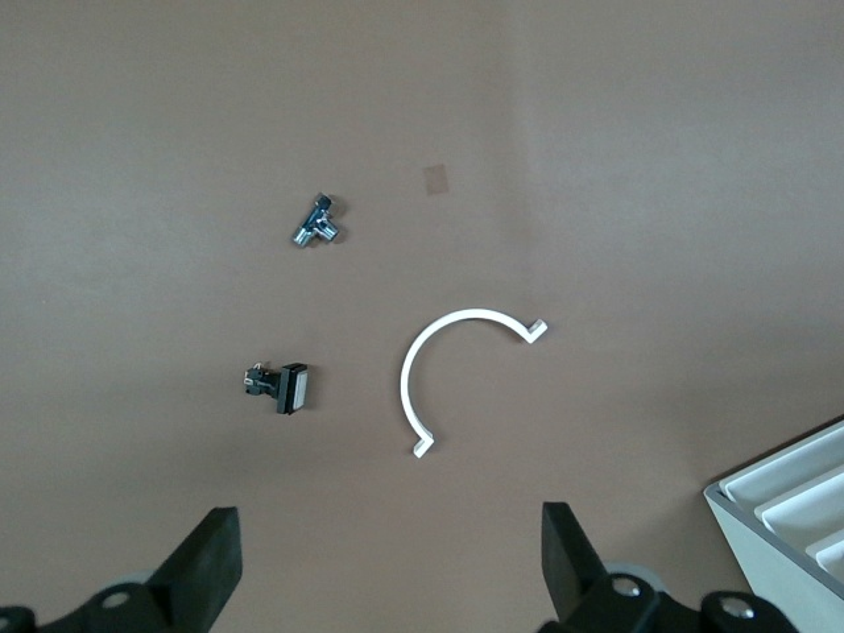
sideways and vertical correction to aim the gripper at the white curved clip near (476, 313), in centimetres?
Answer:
right: 6.4cm, up: 3.8cm
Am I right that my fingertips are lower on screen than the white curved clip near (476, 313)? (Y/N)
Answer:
Y
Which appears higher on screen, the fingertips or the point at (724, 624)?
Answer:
the fingertips
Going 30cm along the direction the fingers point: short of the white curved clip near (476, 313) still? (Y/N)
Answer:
Y
